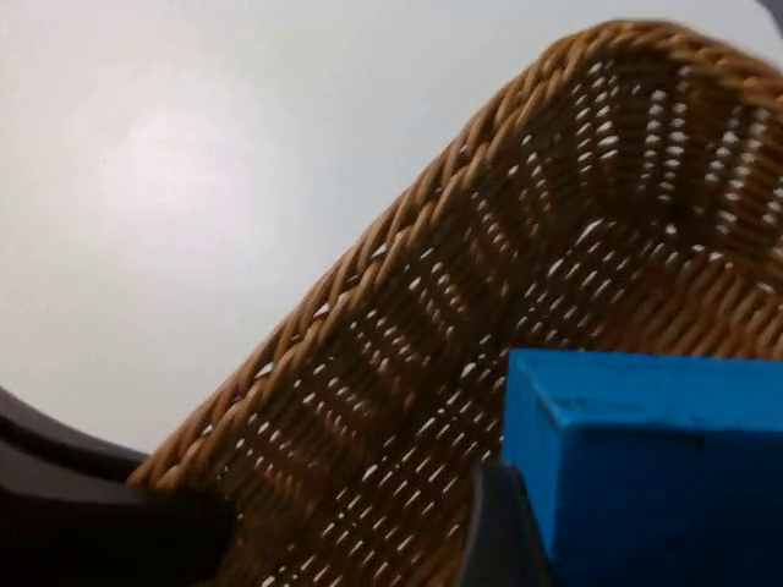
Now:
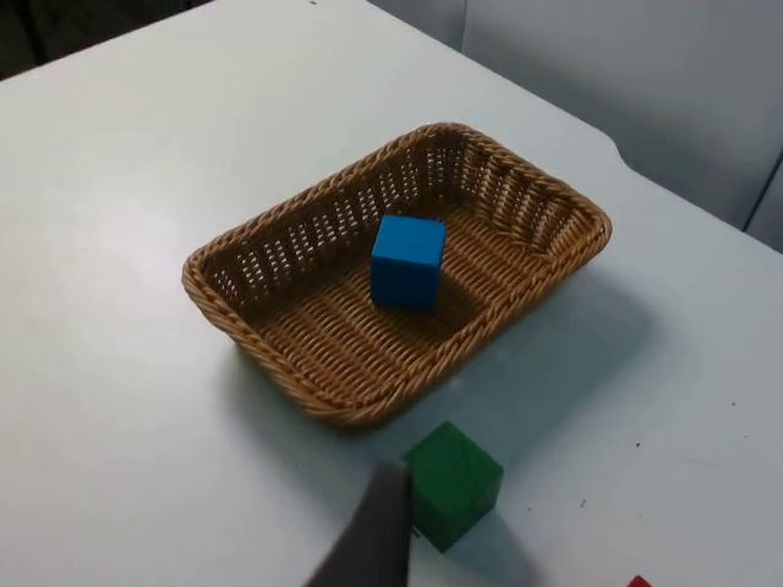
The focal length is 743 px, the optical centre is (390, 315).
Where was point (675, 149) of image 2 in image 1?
out of view
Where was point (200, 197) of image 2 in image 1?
[186, 204]
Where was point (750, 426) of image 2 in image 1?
out of view
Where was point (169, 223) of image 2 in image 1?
[152, 256]
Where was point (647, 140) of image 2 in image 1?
out of view
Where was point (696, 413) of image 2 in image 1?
out of view
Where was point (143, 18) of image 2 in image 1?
out of view
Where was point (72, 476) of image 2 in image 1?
out of view
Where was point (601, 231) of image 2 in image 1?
out of view
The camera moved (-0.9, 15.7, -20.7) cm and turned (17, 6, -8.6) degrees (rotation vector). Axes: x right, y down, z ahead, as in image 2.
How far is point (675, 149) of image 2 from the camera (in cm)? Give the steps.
Same point in image 1: out of view, so can't triangulate
Depth ≈ 77.8 cm
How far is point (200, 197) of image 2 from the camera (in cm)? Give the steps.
Same point in image 1: (186, 204)
Lens distortion: small
Corrected for the turn = (186, 204) rotated by (-17, -6, 8.6) degrees = (104, 389)
Disparity in y = 389 − 197 = 192 px
Pixels from centre = 389 − 315 = 74 px
Depth = (focal length × move down − pixels from centre × move ahead) / disparity = (743 × 15.7 − 74 × (-20.7)) / 192 = (11665.1 − (-1531.8)) / 192 = 13196.9 / 192 = 68.7 cm
